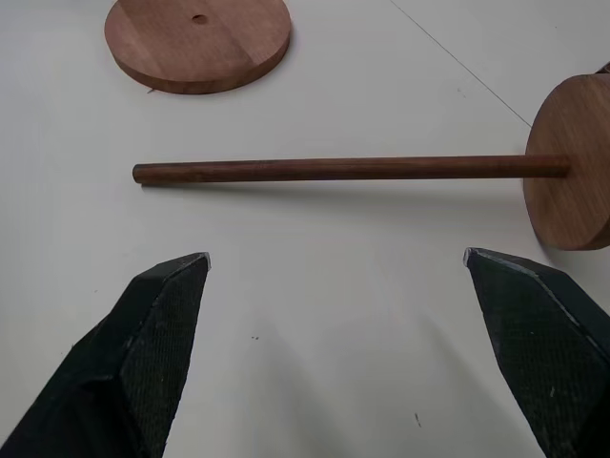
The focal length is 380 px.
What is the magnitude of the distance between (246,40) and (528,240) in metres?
0.232

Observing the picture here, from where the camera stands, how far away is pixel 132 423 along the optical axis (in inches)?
2.36

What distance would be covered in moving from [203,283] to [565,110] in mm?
199

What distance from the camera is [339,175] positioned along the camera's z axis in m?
0.192

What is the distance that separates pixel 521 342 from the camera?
7.7 cm

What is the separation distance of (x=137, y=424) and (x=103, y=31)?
308 mm

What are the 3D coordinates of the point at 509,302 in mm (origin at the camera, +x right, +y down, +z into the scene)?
(46, 16, 81)

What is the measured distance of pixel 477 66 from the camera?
0.292 meters

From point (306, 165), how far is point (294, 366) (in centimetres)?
9.8

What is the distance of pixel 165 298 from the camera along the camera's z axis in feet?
0.238

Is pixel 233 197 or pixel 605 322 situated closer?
pixel 605 322

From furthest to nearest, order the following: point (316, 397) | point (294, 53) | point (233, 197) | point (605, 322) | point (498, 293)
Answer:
1. point (294, 53)
2. point (233, 197)
3. point (316, 397)
4. point (498, 293)
5. point (605, 322)

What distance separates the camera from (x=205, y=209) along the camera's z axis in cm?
21.0

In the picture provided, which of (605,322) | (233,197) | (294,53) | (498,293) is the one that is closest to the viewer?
(605,322)

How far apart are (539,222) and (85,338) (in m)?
0.226

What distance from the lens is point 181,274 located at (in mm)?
83

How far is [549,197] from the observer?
201mm

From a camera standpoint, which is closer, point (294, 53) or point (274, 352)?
point (274, 352)

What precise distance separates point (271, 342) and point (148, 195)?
112 millimetres

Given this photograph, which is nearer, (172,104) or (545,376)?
(545,376)

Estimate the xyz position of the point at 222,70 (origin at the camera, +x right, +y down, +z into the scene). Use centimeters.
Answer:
(-5.3, -10.9, 25.7)

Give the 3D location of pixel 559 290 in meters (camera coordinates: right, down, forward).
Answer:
(0.049, 0.012, 0.069)

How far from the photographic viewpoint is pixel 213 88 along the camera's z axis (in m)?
0.257
